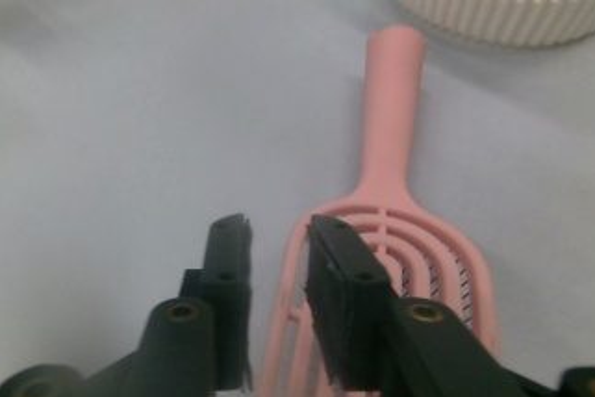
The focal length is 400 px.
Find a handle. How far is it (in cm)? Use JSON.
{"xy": [397, 43], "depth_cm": 20.1}
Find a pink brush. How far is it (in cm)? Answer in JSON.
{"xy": [432, 260], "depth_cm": 15.1}
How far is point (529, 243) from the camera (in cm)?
17.5
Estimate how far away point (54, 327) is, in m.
0.196
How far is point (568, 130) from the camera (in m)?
0.199
